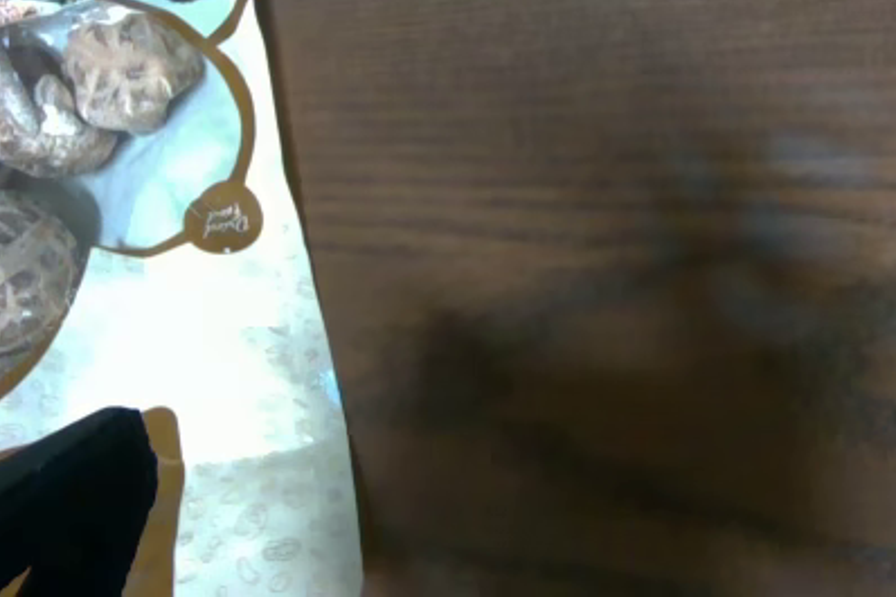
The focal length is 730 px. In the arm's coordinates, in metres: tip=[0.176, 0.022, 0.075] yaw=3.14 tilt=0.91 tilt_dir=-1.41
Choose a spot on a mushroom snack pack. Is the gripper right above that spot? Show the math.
Mushroom snack pack: pixel (28, 100)
Where the gripper would land: (571, 491)
Offset right in the picture ≈ -0.152 m
Offset up in the picture ≈ 0.106 m
Picture right, in the arm's axes = (cos(yaw), sin(yaw)) = (cos(3.14), sin(3.14)) = (-1.000, 0.002)
Picture up, in the arm's axes = (-sin(yaw), cos(yaw)) = (-0.002, -1.000)
Move = offset right × picture right + offset up × picture up = -0.152 × (-1.000, 0.002) + 0.106 × (-0.002, -1.000) = (0.152, -0.106) m
Goal = tip + move = (0.176, 0.022) + (0.152, -0.106) = (0.328, -0.084) m
Distance to move = √(0.152² + (-0.106)²) = 0.185 m
Lined up (within 0.02 m)? 0.185 ≥ 0.02, so no
